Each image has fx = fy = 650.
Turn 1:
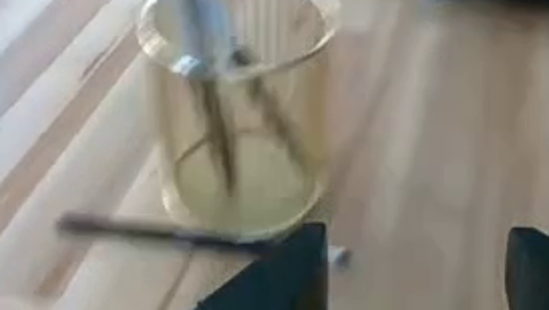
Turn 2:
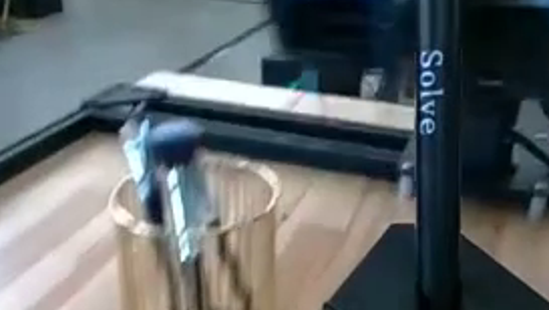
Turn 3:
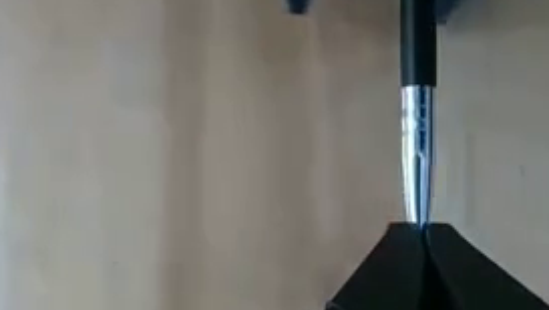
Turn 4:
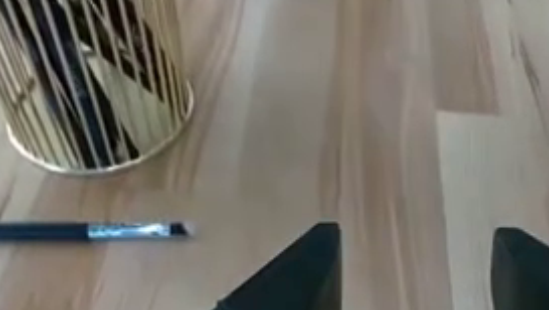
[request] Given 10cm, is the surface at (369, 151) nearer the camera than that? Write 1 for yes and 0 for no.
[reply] 0
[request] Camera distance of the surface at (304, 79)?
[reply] 32.3cm
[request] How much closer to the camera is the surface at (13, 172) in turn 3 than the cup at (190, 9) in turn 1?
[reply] 13.3cm
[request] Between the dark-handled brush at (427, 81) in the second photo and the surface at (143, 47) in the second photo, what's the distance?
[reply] 386.5cm
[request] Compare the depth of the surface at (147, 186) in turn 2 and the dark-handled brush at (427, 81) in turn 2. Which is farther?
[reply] the surface at (147, 186) in turn 2
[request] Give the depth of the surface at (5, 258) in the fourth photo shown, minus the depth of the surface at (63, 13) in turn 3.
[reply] 11.3cm
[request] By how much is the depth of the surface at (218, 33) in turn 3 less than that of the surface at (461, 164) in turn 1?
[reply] 21.3cm
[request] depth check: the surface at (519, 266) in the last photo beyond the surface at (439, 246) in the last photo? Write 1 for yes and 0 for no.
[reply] 0
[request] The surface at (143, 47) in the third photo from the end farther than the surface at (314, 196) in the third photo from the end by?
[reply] 329.3cm
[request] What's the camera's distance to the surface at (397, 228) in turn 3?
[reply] 10.2cm
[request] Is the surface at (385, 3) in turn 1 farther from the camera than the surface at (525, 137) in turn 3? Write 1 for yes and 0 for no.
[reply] 1
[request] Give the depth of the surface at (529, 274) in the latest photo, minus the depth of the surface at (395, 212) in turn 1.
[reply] -24.7cm
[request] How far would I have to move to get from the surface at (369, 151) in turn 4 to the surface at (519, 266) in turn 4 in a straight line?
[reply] 20.5cm
